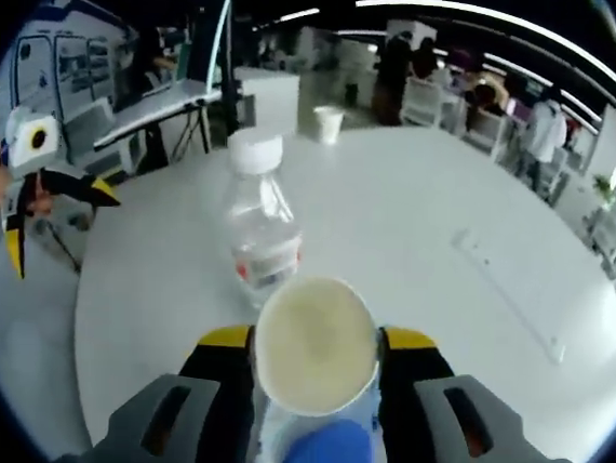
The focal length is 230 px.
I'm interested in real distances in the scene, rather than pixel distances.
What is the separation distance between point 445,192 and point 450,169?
0.467 feet

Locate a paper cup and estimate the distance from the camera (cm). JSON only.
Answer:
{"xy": [316, 344], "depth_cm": 9.8}

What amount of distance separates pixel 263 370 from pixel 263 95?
6.314 feet

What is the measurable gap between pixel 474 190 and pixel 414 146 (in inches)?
9.04

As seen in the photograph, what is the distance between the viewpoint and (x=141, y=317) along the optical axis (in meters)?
0.20

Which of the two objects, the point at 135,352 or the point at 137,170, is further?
the point at 137,170

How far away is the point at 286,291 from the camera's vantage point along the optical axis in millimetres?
108

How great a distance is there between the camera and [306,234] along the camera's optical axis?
12.30 inches

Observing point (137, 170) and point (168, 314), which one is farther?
point (137, 170)

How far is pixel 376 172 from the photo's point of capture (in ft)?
1.47

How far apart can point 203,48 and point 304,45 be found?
4072 mm

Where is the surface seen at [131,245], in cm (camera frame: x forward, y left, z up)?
(27.6, 27.2, -2.2)

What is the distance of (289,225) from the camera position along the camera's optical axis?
150 millimetres

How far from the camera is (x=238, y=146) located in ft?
0.37

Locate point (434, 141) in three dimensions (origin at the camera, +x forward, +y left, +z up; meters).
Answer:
(0.660, -0.437, 0.311)

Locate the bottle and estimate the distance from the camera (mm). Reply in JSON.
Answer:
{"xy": [259, 226], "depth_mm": 138}

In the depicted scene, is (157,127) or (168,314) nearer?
(168,314)

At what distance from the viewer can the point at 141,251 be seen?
26.9 cm

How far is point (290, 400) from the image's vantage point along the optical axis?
8.4 cm
